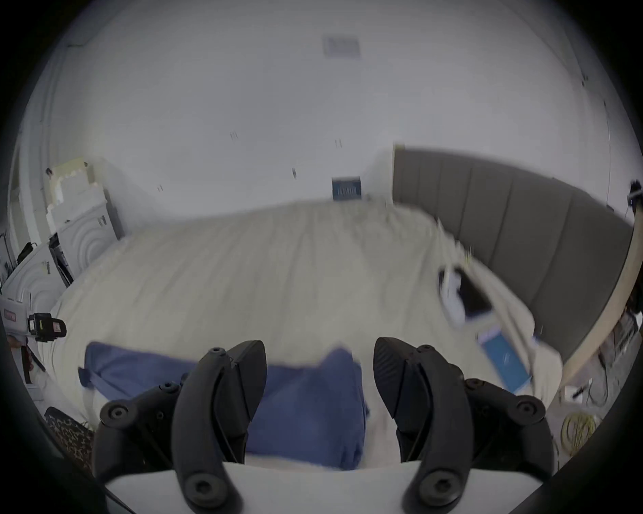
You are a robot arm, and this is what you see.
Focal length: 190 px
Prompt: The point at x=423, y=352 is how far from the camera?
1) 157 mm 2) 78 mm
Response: 2)

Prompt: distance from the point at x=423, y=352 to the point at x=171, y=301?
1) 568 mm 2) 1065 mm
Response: 1)

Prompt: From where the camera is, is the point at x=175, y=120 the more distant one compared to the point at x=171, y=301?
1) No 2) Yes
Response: 2)

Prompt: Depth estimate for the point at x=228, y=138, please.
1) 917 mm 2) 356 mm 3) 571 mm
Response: 1)

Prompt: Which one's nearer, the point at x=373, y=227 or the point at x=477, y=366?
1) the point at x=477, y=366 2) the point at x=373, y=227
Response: 1)

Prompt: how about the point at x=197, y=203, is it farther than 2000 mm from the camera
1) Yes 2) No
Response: 2)

